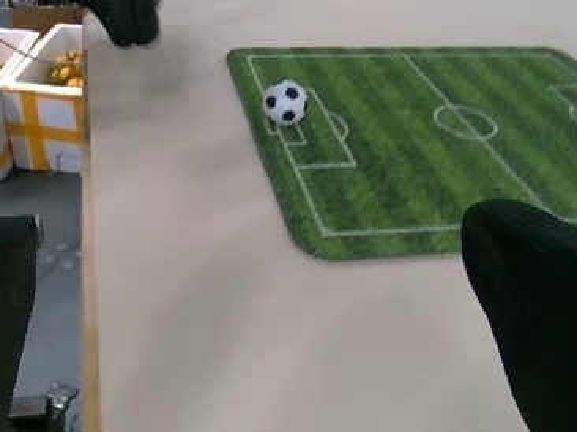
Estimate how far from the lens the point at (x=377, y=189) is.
10.5 inches or so.

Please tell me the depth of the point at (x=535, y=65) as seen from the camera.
Around 15.5 inches.

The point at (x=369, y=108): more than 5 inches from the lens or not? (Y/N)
Y

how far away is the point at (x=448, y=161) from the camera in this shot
About 11.5 inches.

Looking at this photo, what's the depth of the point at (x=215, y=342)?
7.6 inches from the camera.

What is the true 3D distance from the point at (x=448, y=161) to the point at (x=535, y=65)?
5.8 inches

